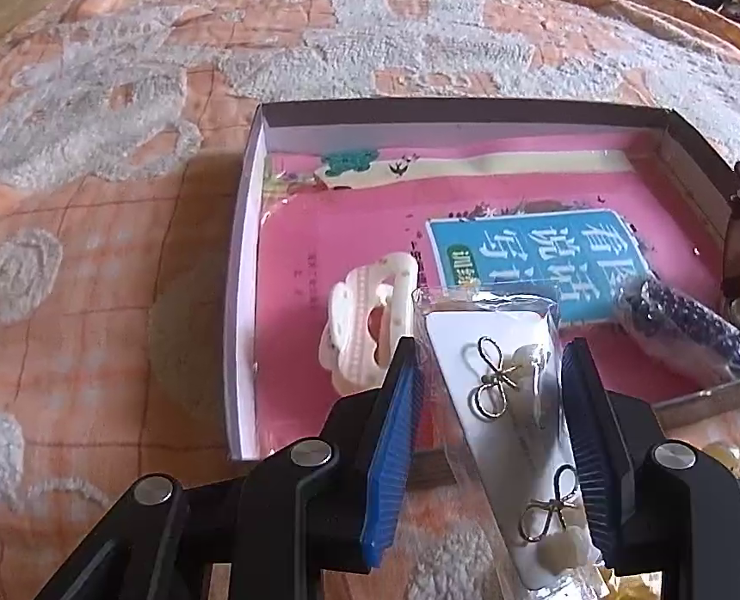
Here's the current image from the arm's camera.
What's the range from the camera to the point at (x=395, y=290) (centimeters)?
The depth is 22.9 cm.
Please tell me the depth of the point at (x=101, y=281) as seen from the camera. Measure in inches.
I'd estimate 10.4 in.
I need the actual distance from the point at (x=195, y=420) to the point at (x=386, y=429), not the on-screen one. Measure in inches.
Roughly 5.9 in in a straight line.
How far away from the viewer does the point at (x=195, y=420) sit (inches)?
Roughly 8.6 in from the viewpoint.
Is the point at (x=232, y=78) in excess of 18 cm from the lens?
Yes
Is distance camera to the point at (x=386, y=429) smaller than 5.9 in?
Yes
